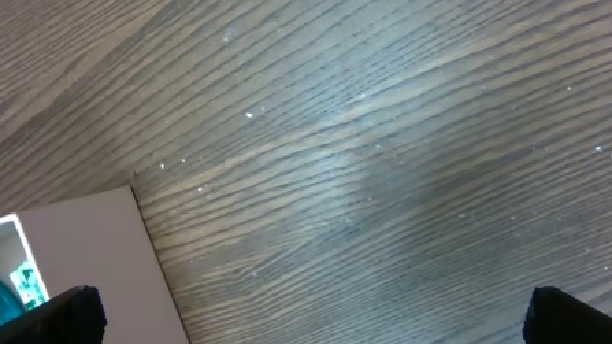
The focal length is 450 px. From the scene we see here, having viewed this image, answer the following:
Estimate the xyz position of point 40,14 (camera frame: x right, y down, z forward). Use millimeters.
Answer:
(-203, -121, 332)

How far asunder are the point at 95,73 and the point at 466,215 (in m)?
0.282

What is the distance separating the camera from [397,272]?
296 mm

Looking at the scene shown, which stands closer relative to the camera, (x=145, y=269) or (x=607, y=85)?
(x=607, y=85)

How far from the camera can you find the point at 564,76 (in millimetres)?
261

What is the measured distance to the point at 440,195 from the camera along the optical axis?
11.21 inches

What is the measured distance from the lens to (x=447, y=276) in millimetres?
290

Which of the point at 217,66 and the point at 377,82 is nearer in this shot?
the point at 377,82

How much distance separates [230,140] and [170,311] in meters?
0.131

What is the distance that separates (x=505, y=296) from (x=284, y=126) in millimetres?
180

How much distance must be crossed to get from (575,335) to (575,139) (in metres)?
0.223

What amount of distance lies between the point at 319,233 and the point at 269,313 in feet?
0.227

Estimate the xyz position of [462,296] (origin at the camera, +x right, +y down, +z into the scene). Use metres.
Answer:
(0.101, 0.080, 0.289)

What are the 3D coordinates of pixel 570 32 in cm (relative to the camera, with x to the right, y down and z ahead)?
(15.8, -8.3, 25.8)

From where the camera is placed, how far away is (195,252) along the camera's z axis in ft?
1.071

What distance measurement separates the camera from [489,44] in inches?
10.56

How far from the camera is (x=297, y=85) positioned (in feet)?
0.972

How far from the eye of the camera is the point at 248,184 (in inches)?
12.27

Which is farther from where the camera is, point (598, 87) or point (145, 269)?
point (145, 269)

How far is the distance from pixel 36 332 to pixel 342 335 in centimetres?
25.8

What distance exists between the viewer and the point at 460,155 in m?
0.279
